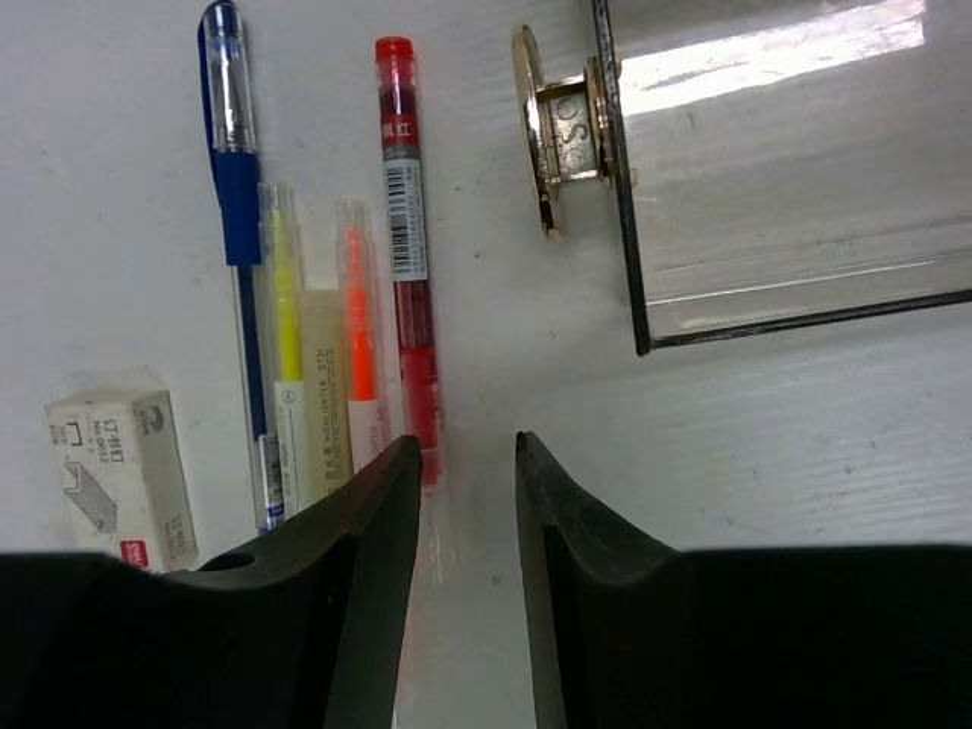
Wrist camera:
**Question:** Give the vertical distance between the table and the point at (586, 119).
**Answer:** approximately 1.4 in

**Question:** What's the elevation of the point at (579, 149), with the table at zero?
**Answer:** approximately 1.4 in

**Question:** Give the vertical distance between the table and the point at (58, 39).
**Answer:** approximately 0.0 in

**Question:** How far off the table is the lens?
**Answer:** approximately 6.0 in

